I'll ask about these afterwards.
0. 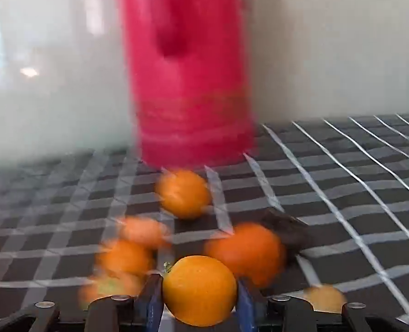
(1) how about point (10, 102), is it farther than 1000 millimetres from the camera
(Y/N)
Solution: N
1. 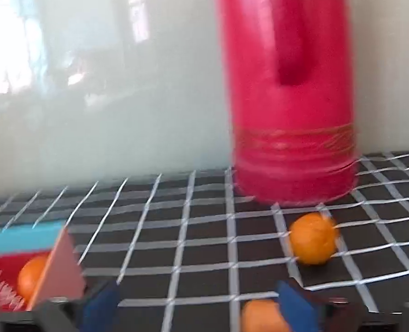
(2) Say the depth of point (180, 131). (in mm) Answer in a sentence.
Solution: Its depth is about 471 millimetres.
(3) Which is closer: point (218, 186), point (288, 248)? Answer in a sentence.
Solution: It's point (288, 248).
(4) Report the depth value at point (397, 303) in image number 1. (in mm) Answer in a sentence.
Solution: I'd estimate 191 millimetres.
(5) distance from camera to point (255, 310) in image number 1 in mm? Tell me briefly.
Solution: Estimated at 183 millimetres.
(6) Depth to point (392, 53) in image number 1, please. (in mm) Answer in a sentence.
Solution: That's 420 millimetres.
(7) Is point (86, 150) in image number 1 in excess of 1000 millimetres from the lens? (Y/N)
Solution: N
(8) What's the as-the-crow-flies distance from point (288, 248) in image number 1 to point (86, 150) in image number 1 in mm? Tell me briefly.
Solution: Estimated: 333 millimetres.
